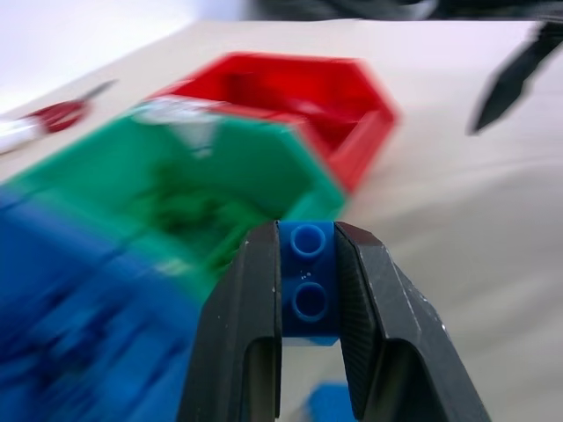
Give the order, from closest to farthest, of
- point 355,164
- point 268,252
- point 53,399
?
point 268,252
point 53,399
point 355,164

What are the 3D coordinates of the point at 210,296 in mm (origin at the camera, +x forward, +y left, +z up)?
(67, 14, -16)

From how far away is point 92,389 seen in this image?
7.26 inches

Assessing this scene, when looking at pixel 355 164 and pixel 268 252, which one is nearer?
pixel 268 252

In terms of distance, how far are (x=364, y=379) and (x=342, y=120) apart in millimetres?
263

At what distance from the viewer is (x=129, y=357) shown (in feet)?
0.596

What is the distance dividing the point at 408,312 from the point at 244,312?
0.029 meters

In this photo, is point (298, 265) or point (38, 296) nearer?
point (298, 265)

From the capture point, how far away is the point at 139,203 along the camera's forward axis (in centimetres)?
28.0

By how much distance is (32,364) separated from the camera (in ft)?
0.654

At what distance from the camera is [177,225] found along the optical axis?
265mm

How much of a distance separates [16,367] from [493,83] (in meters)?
0.343

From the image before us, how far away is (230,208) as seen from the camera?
0.878ft

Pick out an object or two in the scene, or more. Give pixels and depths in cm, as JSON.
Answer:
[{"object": "blue block", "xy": [308, 281], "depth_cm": 8.2}, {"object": "blue bin", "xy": [62, 300], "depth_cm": 20.9}]

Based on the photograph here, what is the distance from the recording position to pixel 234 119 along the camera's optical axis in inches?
9.18

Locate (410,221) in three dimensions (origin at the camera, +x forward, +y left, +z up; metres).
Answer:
(0.260, -0.096, -0.007)

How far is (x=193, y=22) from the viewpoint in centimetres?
77.7
